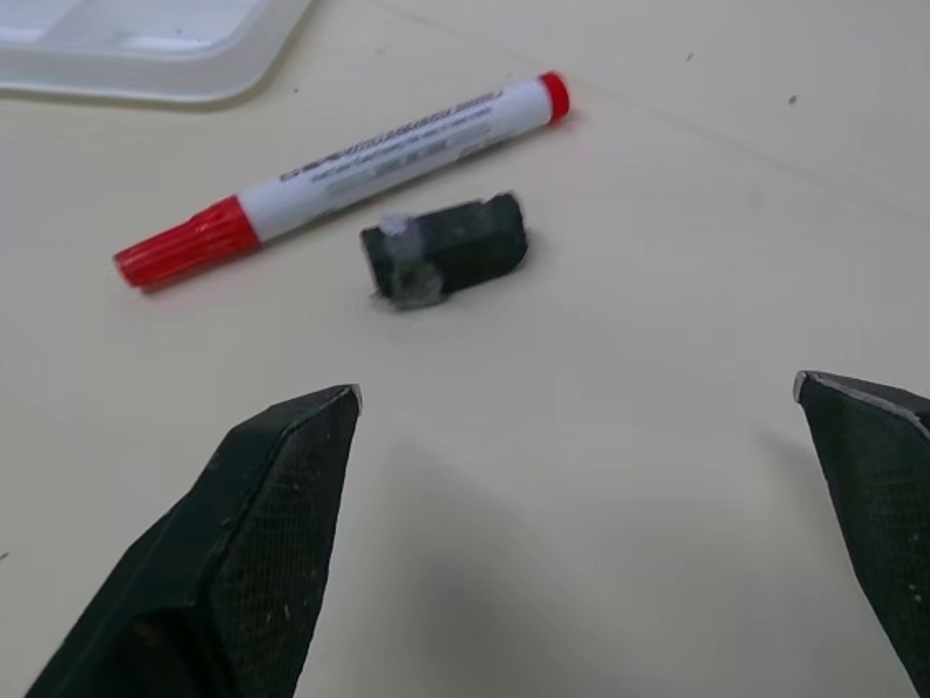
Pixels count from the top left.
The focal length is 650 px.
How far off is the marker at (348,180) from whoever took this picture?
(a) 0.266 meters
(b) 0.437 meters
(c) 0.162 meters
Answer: c
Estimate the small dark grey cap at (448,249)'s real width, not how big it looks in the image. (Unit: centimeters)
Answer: 1.9 centimeters.
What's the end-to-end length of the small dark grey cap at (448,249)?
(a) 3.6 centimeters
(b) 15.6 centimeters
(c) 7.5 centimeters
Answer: a
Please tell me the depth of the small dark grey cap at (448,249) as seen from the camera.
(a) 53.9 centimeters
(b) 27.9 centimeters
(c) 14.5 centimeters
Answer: c
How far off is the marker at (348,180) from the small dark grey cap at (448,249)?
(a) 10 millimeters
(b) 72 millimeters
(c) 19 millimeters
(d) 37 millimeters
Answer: d
